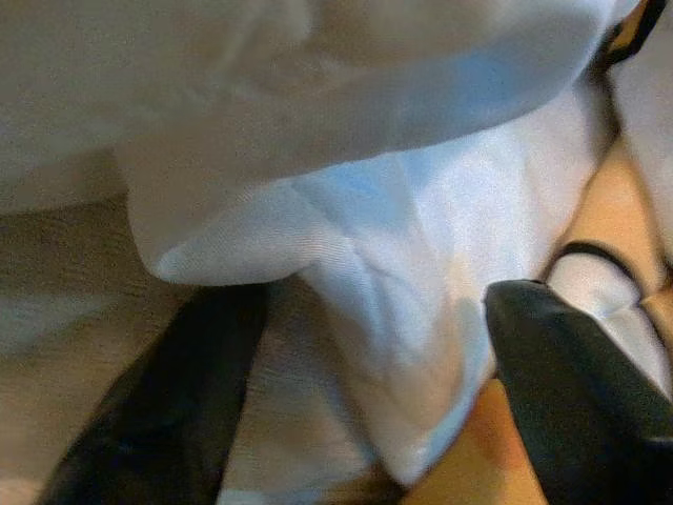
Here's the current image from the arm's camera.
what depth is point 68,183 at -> around 0.072 meters
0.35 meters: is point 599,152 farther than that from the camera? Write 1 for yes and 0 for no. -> 0
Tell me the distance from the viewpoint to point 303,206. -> around 0.069 meters
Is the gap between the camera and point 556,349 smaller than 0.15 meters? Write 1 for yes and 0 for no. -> 1
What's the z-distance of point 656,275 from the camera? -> around 0.132 meters
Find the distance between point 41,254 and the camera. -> around 0.081 meters
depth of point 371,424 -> around 0.096 meters
